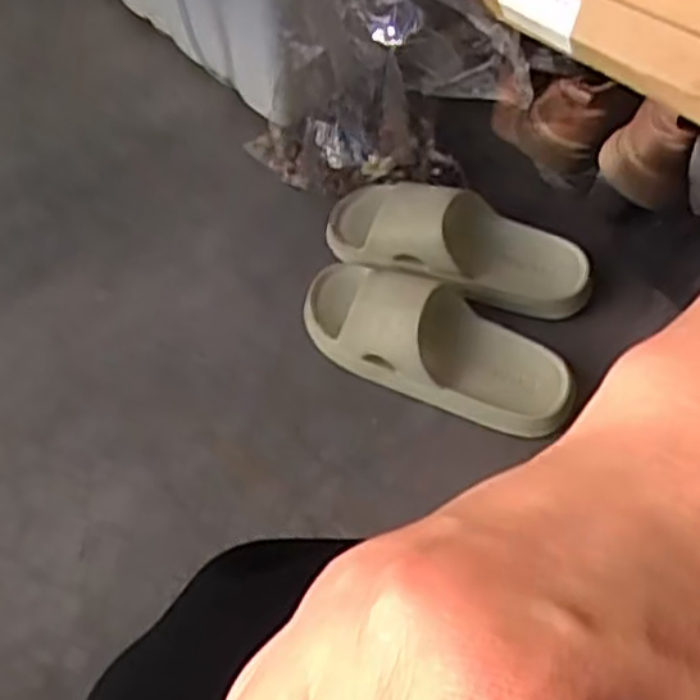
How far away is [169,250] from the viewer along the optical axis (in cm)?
88.0

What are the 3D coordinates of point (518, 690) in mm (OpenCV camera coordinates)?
(23, 45, 122)

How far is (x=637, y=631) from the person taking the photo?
133 mm

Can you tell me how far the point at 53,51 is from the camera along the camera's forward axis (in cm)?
96.0

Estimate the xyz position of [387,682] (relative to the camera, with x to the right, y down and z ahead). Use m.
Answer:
(0.005, 0.047, 0.129)

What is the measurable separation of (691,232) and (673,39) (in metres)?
0.262

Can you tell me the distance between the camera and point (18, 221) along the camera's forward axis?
880 millimetres

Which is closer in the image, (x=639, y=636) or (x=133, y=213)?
(x=639, y=636)

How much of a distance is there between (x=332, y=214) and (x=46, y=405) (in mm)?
329

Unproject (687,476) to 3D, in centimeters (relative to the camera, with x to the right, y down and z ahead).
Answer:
(6.0, 2.2, 16.0)

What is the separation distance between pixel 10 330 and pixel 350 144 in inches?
14.55

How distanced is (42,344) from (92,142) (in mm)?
245

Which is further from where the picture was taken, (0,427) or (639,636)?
(0,427)

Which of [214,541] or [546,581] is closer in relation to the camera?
[546,581]

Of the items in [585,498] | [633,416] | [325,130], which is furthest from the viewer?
[325,130]

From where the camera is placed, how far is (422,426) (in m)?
0.789

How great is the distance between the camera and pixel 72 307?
828 mm

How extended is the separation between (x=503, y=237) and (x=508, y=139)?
14.6 cm

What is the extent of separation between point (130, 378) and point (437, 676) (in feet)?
2.313

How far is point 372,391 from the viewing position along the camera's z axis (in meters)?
0.797

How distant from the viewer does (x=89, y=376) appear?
79.5cm

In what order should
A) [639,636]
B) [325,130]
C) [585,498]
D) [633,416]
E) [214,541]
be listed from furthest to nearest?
[325,130] → [214,541] → [633,416] → [585,498] → [639,636]

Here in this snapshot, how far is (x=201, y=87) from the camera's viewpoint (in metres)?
0.932
